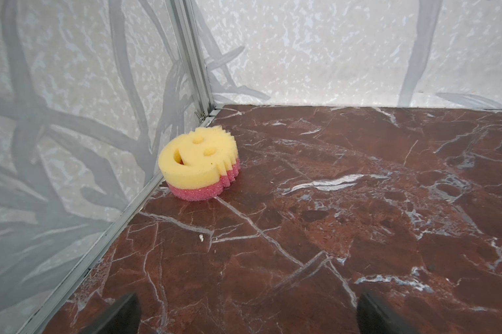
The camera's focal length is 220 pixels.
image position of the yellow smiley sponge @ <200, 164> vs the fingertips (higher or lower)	higher
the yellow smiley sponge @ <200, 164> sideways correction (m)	left by 0.054
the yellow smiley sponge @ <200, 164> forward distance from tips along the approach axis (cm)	18.2
